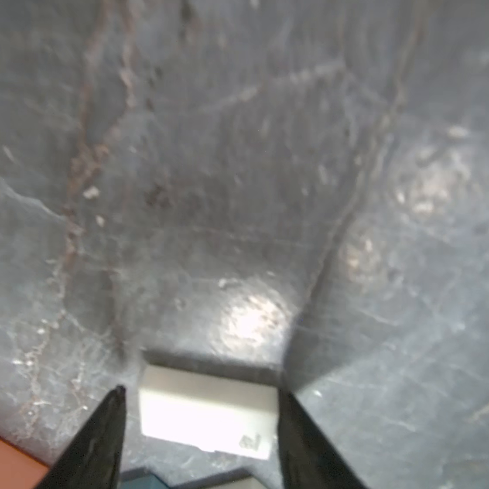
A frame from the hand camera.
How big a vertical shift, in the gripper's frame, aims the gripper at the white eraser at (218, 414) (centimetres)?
Down by 0.3cm
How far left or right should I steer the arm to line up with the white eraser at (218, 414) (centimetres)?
Right by 0.4cm
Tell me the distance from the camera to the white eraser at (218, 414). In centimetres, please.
Roughly 9.5cm
